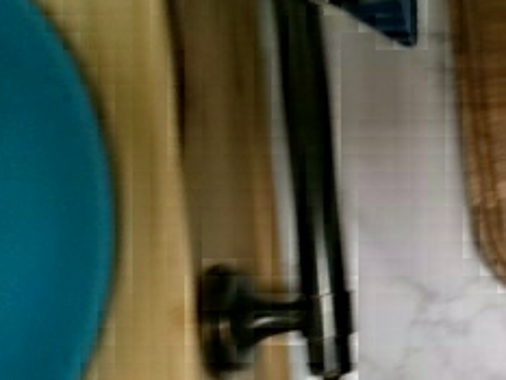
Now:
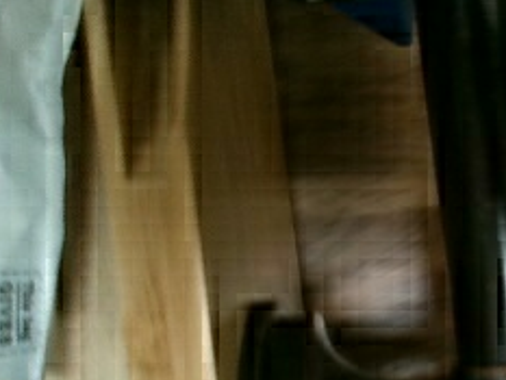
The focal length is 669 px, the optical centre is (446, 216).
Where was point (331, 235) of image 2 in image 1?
out of view
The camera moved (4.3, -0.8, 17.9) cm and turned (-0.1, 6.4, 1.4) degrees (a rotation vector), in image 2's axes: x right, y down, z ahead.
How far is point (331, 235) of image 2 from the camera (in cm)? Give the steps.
Same point in image 1: out of view, so can't triangulate
Estimated depth ≈ 19.6 cm
